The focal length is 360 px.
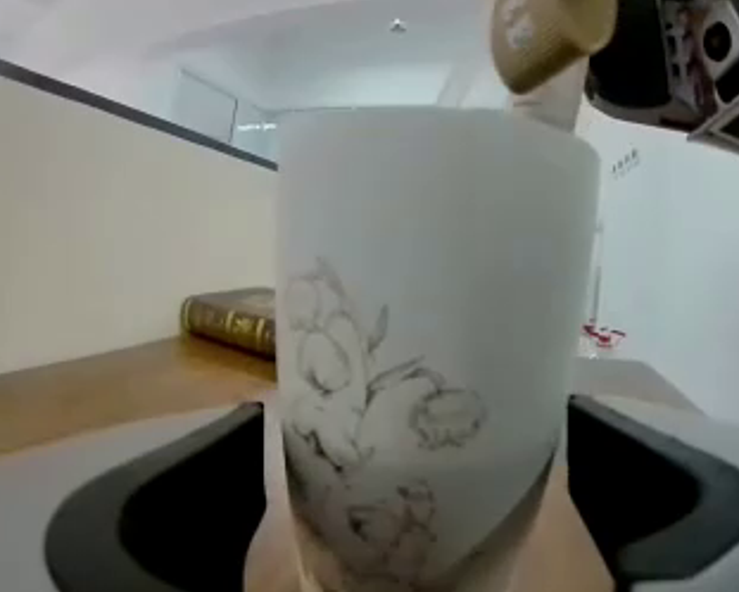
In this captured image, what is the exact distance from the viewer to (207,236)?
0.50 meters

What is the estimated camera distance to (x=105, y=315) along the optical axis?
367 mm

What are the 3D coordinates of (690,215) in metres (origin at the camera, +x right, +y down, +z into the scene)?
(1.379, -0.304, 1.149)

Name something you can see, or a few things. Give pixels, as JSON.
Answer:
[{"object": "flower drawing", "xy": [426, 417]}]

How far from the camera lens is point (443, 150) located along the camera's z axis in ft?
0.24

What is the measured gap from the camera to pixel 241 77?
354.1 centimetres

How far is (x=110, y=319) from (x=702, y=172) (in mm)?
1953

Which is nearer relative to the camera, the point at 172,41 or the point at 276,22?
the point at 276,22

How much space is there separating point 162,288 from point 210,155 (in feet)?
0.63

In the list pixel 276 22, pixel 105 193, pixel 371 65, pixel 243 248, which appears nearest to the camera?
pixel 105 193

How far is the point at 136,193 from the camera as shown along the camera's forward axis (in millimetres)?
378

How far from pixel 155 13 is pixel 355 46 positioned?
202.4cm

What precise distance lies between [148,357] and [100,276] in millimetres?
100

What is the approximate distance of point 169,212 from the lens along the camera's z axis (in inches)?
16.81

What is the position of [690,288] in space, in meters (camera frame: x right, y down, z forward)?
(1.382, 0.023, 1.199)

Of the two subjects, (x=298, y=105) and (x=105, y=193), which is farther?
(x=298, y=105)

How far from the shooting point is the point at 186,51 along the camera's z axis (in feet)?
7.22

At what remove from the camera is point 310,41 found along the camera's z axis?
3.27 m
